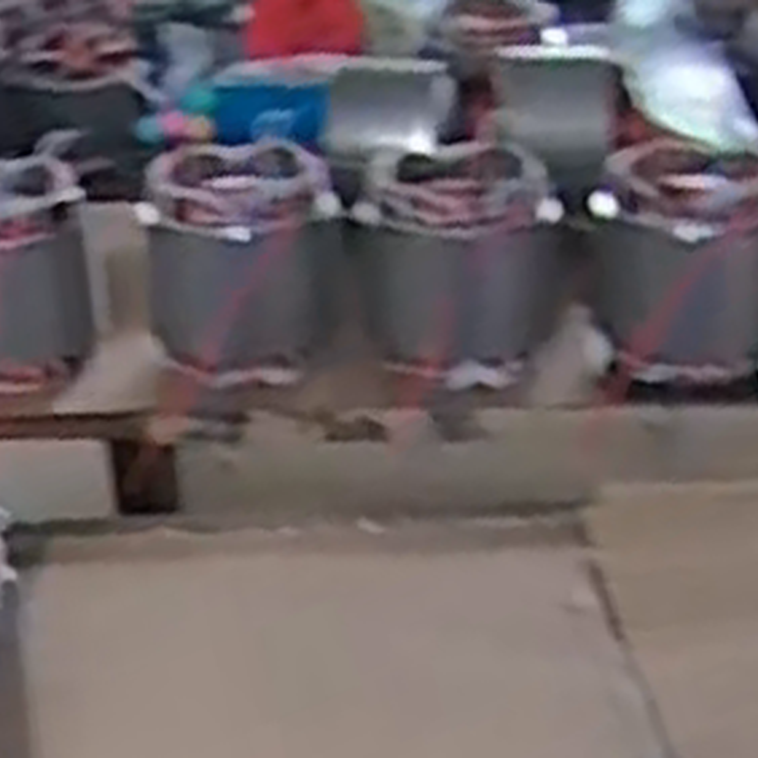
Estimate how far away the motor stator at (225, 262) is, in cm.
153.5
